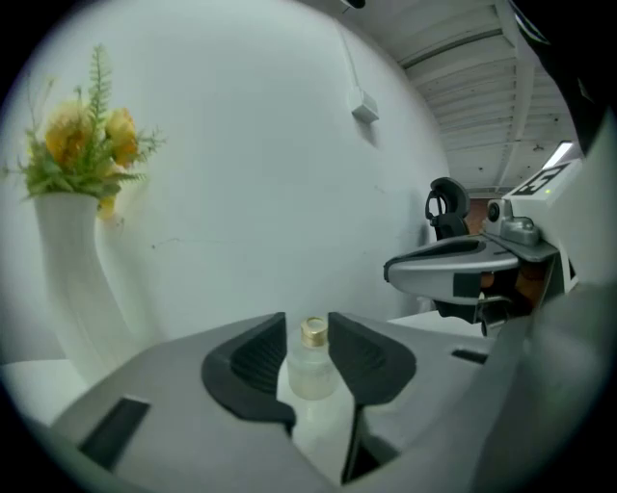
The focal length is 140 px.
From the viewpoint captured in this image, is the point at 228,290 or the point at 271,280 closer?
the point at 228,290

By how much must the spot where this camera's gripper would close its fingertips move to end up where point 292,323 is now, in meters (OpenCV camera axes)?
(-0.042, 0.106, 0.164)

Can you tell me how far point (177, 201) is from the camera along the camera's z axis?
161 millimetres

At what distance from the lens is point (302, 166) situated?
264mm

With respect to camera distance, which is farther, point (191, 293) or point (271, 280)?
point (271, 280)

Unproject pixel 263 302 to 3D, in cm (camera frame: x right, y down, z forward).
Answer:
(-8.0, 10.2, 24.1)

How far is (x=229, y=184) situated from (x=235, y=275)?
0.473 feet

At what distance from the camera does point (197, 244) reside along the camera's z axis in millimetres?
181

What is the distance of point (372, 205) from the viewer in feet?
1.274

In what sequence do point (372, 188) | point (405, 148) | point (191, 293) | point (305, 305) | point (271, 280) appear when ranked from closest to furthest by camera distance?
point (191, 293), point (271, 280), point (305, 305), point (372, 188), point (405, 148)

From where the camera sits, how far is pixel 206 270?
19.0cm

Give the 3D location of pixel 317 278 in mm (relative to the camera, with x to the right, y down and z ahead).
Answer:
(18, 71, 302)

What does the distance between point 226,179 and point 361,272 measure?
369 mm

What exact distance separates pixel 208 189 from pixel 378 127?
0.569 meters

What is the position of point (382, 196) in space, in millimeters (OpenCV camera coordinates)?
(229, -152, 415)

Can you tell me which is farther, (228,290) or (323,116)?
(323,116)

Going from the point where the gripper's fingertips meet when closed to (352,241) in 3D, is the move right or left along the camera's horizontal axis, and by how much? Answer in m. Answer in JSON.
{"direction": "right", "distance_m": 0.099}

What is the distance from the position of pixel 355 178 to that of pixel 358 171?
0.027 metres

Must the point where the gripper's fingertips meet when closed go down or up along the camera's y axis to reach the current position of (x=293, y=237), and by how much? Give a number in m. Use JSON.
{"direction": "up", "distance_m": 0.068}

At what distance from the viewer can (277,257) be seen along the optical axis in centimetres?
25.1

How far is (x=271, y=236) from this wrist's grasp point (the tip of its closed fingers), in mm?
166

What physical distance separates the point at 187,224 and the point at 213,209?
1.74 inches

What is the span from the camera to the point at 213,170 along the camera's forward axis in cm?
18.4

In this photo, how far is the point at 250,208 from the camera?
0.220 meters

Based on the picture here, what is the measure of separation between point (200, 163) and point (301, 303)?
30.6 cm

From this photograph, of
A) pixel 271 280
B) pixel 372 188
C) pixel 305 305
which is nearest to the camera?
pixel 271 280

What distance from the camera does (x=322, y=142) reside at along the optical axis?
11.21 inches
